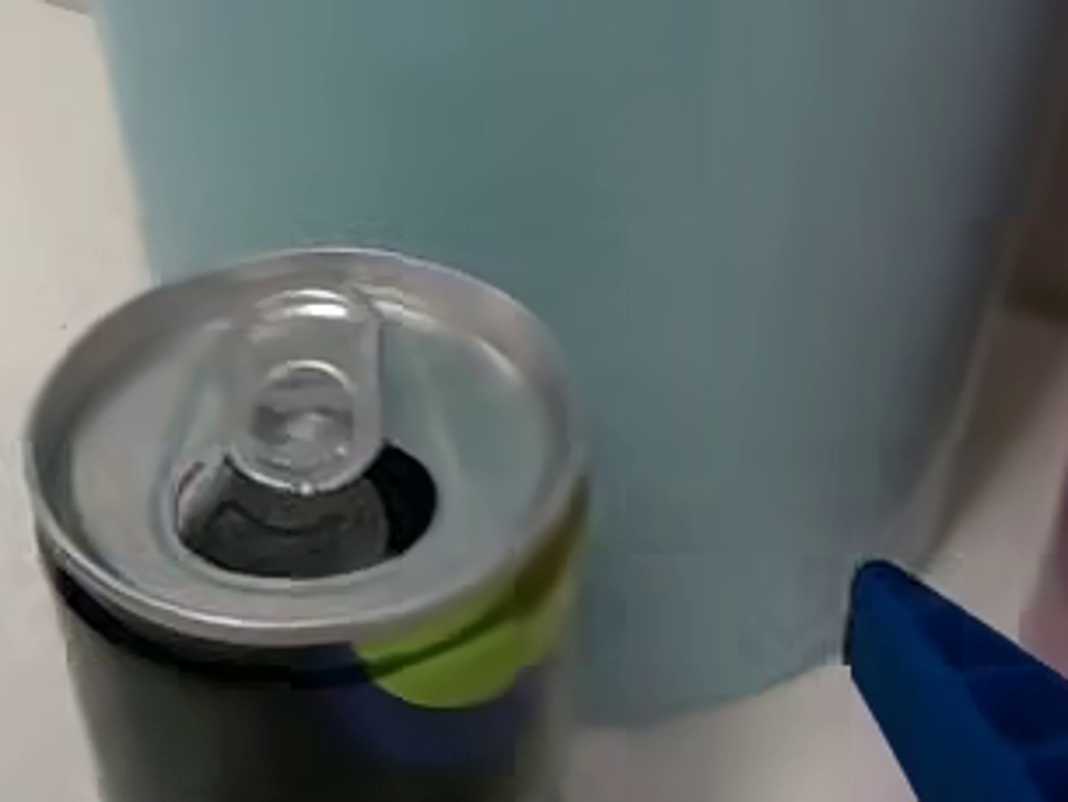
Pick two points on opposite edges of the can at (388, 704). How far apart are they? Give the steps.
Real size ≈ 4.6 cm
Opposite edges: (98, 778), (563, 660)
Size in the image = sqrt((563 - 98)^2 + (778 - 660)^2) = 480 px
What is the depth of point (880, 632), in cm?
12.9
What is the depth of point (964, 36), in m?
0.161
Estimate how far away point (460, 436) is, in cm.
12.7
